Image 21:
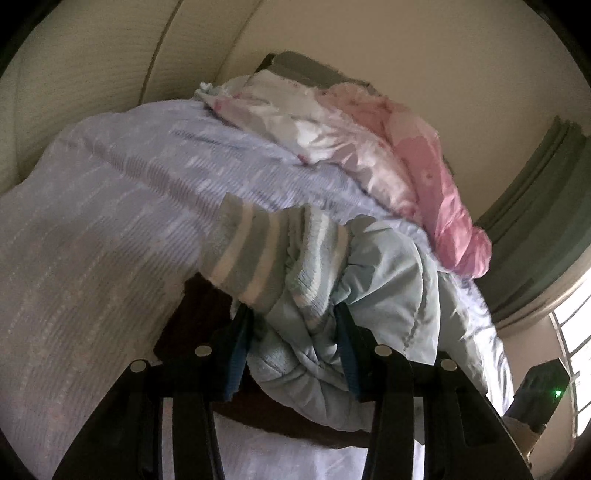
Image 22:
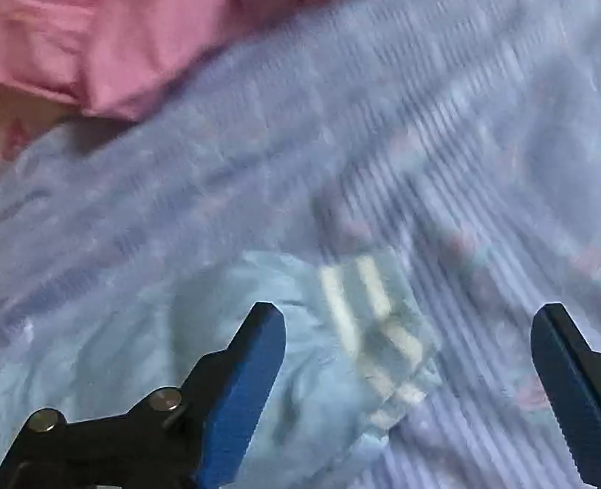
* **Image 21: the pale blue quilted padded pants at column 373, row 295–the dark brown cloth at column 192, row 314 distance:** 171 mm.
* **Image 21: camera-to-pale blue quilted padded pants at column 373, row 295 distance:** 119 mm.
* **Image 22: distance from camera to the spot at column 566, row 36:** 279 mm.
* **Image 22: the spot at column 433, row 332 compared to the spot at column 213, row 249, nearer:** The spot at column 433, row 332.
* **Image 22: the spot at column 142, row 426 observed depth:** 77 mm.
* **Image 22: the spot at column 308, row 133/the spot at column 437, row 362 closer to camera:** The spot at column 437, row 362.
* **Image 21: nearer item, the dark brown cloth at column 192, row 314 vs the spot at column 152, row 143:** The dark brown cloth at column 192, row 314.
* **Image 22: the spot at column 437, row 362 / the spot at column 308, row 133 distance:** 203 mm.
